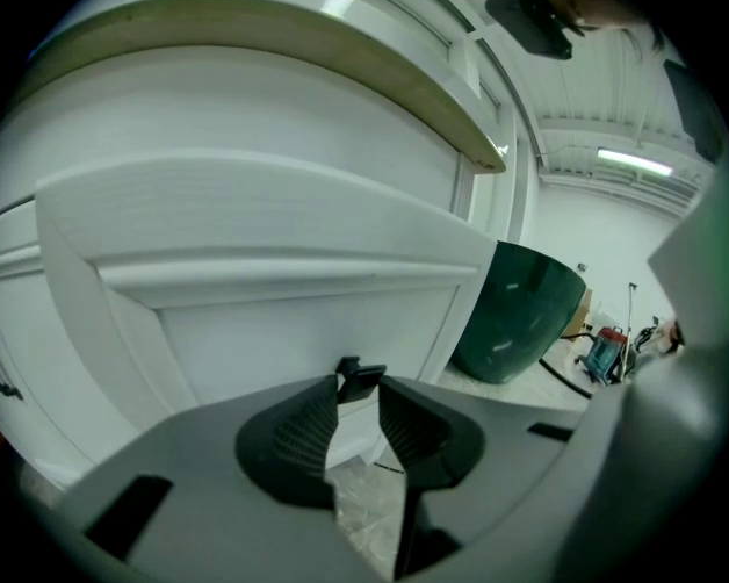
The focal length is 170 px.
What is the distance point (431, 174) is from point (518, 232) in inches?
100.86

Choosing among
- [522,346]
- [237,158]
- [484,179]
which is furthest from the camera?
[484,179]

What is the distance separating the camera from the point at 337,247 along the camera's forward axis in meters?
0.086

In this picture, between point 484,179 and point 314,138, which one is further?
point 484,179

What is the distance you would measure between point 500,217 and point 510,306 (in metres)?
1.383

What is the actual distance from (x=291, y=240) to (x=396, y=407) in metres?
0.096

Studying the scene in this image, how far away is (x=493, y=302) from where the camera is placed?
60.8 centimetres

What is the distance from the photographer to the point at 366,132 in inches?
4.08

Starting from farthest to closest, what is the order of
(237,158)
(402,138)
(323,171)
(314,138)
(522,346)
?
1. (522,346)
2. (402,138)
3. (314,138)
4. (323,171)
5. (237,158)

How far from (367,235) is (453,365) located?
1.025 meters

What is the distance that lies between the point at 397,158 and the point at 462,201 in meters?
0.118

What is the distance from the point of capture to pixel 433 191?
0.161 meters

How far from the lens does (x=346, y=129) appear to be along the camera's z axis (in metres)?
0.096

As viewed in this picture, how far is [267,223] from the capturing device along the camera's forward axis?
0.064 metres

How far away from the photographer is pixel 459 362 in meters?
0.833

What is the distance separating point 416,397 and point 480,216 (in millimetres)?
1823

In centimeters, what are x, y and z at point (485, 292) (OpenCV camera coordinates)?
(47.0, 0.2, 60.4)

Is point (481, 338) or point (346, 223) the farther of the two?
point (481, 338)

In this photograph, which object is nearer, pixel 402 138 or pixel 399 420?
pixel 399 420

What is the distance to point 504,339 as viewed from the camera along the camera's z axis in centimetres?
63.5

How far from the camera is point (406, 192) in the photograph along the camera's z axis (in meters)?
0.142

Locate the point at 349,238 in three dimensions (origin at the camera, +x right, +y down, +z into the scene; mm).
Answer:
(-8, -28, 89)

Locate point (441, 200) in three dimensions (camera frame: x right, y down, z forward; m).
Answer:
(0.086, -0.101, 0.173)
